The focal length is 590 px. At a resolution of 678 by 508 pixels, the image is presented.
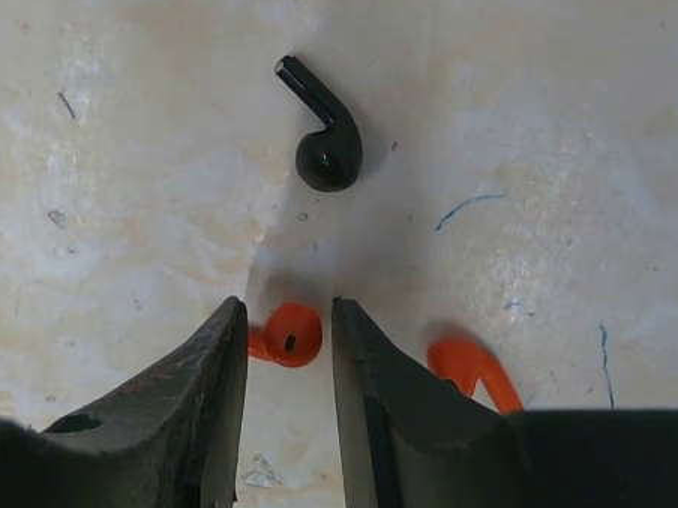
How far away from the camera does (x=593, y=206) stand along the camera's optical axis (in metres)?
0.140

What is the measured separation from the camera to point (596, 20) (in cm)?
12.6

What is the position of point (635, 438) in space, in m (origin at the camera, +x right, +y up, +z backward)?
(0.017, -0.011, -0.035)

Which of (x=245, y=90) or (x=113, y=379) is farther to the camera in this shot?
(x=113, y=379)

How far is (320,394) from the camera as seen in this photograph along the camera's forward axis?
0.541 ft

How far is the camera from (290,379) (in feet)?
0.539

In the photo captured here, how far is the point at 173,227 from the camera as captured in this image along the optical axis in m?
0.153

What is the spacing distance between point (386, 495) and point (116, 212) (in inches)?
4.51

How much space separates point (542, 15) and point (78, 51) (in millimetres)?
109

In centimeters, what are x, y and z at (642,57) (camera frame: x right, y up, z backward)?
(6.5, 4.2, -12.8)

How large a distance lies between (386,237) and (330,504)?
0.085 m

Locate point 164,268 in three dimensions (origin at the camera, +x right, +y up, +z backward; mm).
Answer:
(-47, -4, -157)

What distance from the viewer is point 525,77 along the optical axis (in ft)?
0.431

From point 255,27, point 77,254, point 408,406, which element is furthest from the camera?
point 77,254

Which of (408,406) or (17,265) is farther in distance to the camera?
(17,265)

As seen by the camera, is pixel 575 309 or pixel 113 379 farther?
pixel 113 379

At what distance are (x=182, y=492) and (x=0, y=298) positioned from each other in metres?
0.130

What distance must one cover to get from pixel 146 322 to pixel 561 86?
122 mm

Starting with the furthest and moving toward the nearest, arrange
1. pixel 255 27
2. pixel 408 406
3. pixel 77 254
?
pixel 77 254 > pixel 255 27 > pixel 408 406

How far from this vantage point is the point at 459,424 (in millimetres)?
74

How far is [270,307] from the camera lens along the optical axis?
15.7 cm

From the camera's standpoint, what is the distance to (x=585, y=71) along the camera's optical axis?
0.130 metres
